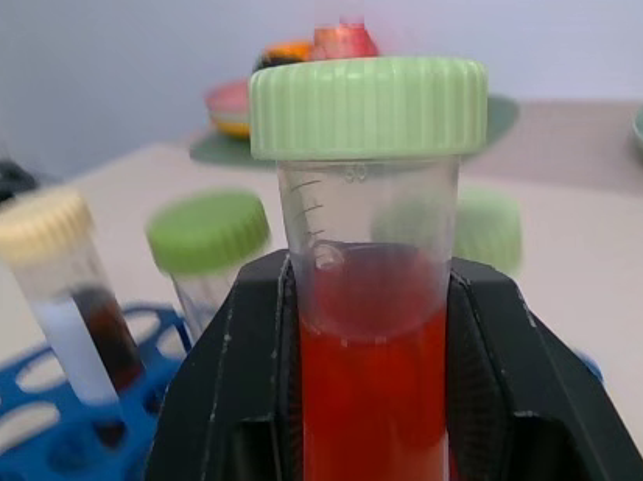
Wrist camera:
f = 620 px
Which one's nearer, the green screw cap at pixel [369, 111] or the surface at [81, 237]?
the green screw cap at pixel [369, 111]

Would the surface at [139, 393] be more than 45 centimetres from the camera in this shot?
no

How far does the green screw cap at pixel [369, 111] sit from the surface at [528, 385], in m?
0.035 metres

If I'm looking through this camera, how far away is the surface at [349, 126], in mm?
72 millimetres

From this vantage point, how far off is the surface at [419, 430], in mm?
91 millimetres

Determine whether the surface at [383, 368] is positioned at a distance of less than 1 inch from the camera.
no

